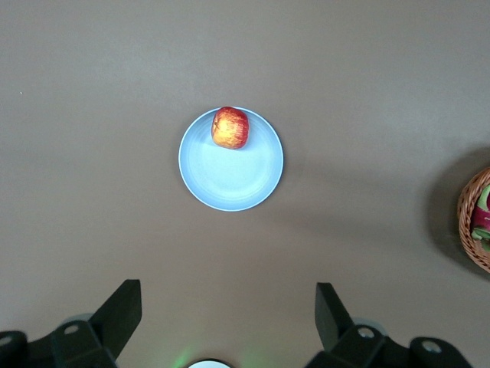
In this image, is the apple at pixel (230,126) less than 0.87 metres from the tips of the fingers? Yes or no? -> Yes.
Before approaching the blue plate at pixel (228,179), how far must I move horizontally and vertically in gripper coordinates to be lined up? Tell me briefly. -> Go 0.028 metres left and 0.040 metres up.
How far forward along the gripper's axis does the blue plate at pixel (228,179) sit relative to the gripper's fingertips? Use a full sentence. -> Moving straight along its axis, the tool tip reaches the level of the blue plate at pixel (228,179) after 0.439 metres.
